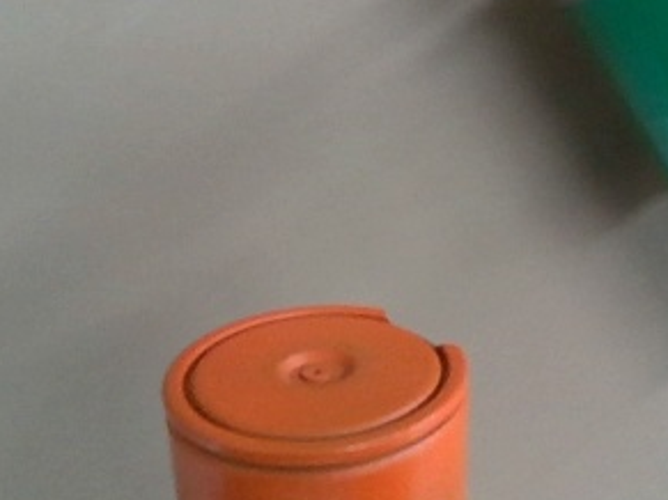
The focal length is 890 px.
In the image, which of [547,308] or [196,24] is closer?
[196,24]

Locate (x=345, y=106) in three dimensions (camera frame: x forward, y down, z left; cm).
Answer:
(27.9, -4.5, -0.4)

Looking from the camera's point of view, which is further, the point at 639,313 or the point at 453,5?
the point at 639,313

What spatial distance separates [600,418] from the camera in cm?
34.2

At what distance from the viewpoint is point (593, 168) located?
0.990 feet

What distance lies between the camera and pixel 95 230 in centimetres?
28.0

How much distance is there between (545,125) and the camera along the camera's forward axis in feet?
0.961

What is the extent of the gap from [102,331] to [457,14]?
0.152 metres

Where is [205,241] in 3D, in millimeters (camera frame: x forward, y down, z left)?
(288, -3, 41)

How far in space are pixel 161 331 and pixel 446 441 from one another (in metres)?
0.184

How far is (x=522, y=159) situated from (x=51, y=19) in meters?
0.153

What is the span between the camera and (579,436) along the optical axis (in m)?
0.343

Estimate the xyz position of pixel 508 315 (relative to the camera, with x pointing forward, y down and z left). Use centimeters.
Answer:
(31.7, 2.3, -6.3)

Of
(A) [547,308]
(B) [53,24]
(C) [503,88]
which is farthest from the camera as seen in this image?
(A) [547,308]

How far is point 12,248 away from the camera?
278mm

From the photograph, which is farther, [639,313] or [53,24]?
[639,313]

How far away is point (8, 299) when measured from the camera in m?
0.283

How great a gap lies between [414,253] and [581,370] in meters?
0.085

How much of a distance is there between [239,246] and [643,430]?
0.179 meters

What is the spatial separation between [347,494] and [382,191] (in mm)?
181

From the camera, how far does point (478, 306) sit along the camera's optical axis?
31.4 cm

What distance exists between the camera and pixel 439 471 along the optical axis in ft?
0.416

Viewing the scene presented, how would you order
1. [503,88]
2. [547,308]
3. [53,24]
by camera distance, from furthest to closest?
1. [547,308]
2. [503,88]
3. [53,24]
